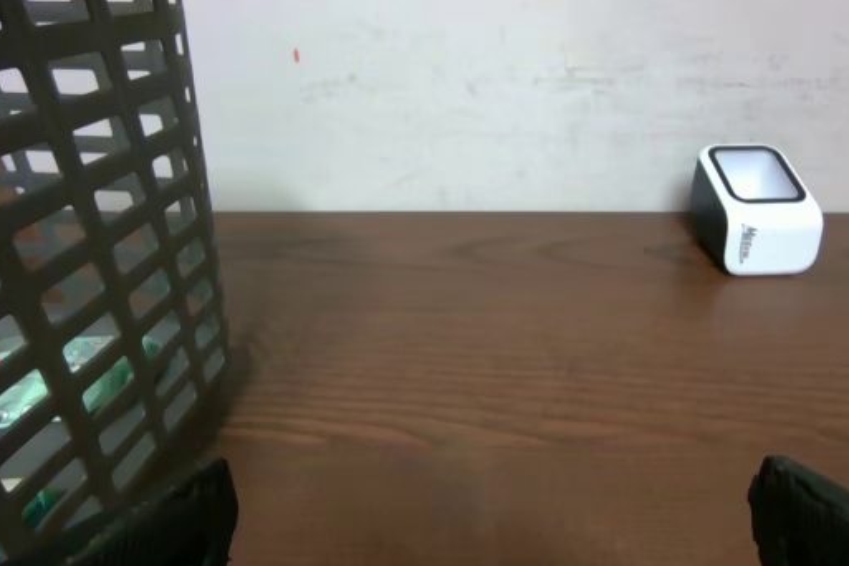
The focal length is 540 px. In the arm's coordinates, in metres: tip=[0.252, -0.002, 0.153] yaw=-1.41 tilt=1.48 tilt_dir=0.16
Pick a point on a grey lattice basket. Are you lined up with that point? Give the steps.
Grey lattice basket: pixel (85, 249)
Going straight down, the gripper lands: below the picture
Gap right in the picture ~ -0.157 m
Gap up in the picture ~ 0.123 m
Picture right, in the arm's axes = (cos(yaw), sin(yaw)) = (cos(-1.41), sin(-1.41)) = (0.160, -0.987)
Picture up, in the arm's axes = (-sin(yaw), cos(yaw)) = (0.987, 0.160)
Move = gap right * picture right + gap up * picture up = -0.157 * (0.160, -0.987) + 0.123 * (0.987, 0.160) = (0.096, 0.175) m
New position = tip + move = (0.252, -0.002) + (0.096, 0.175) = (0.348, 0.173) m
Distance to move = sqrt(0.096**2 + 0.175**2) = 0.200 m
Lined up (within 0.02 m)? 0.200 >= 0.02, so no
